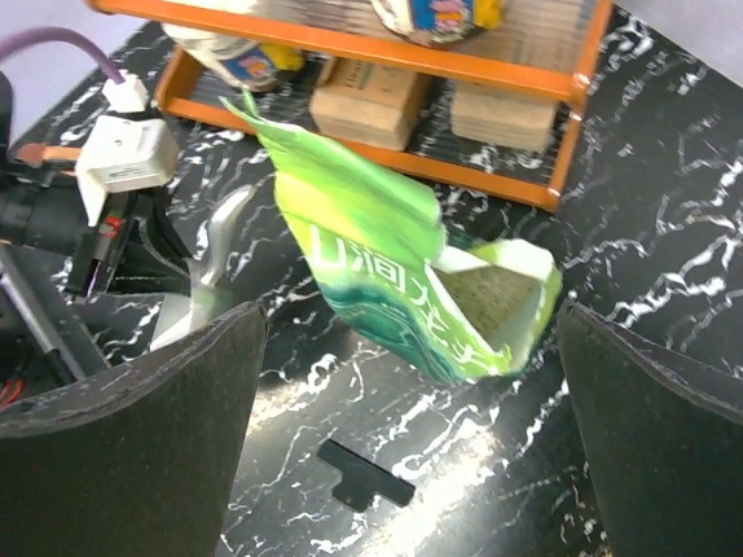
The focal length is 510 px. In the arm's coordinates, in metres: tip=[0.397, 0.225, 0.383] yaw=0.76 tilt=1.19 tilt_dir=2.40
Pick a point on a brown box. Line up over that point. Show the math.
Brown box: at (366, 102)
Where the gripper would land: (470, 374)
Gap right in the image ≈ -0.100 m
Gap up in the image ≈ 0.276 m
Image right, in the arm's axes = (cos(yaw), sin(yaw)) = (cos(0.76), sin(0.76)) = (0.725, 0.689)
Image up, in the arm's axes = (-sin(yaw), cos(yaw)) = (-0.689, 0.725)
Move = gap right · image right + gap up · image up = -0.100 · (0.725, 0.689) + 0.276 · (-0.689, 0.725) = (-0.263, 0.131) m
New position = tip + move = (0.397, 0.225) + (-0.263, 0.131) = (0.134, 0.356) m
Distance to move = √((-0.263)² + 0.131²) = 0.294 m
Lined up to begin with (within 0.02 m)? 0.294 ≥ 0.02, so no
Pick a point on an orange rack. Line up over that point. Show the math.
Orange rack: at (324, 13)
Where the gripper would land: (470, 374)
Gap right in the image ≈ -0.119 m
Gap up in the image ≈ 0.322 m
Image right, in the arm's axes = (cos(yaw), sin(yaw)) = (cos(0.76), sin(0.76)) = (0.725, 0.689)
Image up, in the arm's axes = (-sin(yaw), cos(yaw)) = (-0.689, 0.725)
Move = gap right · image right + gap up · image up = -0.119 · (0.725, 0.689) + 0.322 · (-0.689, 0.725) = (-0.308, 0.151) m
New position = tip + move = (0.397, 0.225) + (-0.308, 0.151) = (0.089, 0.376) m
Distance to move = √((-0.308)² + 0.151²) = 0.343 m
Lined up to begin with (within 0.02 m)? 0.343 ≥ 0.02, so no
